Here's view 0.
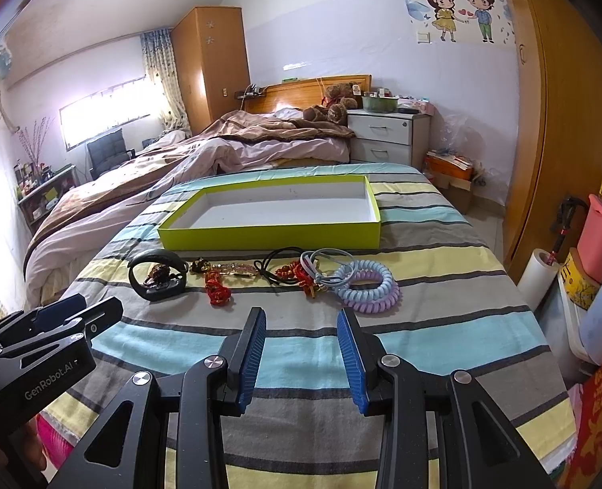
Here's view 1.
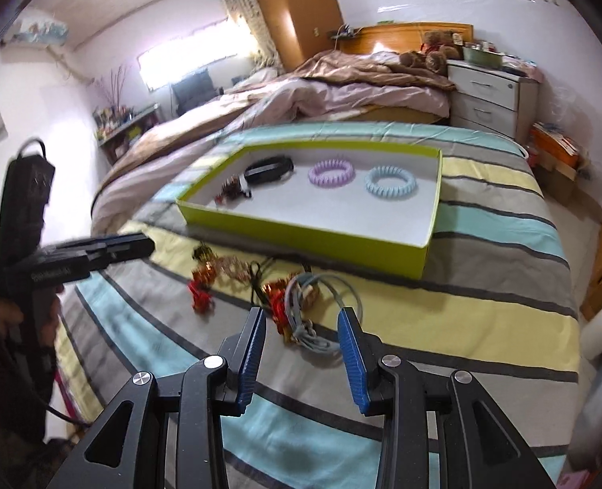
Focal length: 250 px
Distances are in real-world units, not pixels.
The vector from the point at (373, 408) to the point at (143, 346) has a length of 19.6 centimetres.
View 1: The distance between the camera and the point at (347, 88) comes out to 87.1 centimetres.
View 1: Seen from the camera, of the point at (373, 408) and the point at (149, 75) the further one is the point at (149, 75).
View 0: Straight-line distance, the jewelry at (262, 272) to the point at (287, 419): 14.4 centimetres.
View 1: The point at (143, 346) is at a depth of 16.9 centimetres.
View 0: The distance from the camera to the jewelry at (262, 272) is 23.9 centimetres.
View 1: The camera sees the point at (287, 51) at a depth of 202.0 centimetres.
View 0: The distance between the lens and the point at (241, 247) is 27.8 centimetres.
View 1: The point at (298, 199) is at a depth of 25.8 centimetres.
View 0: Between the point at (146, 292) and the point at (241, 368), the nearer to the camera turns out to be the point at (241, 368).
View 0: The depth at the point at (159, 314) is 20.5 centimetres.
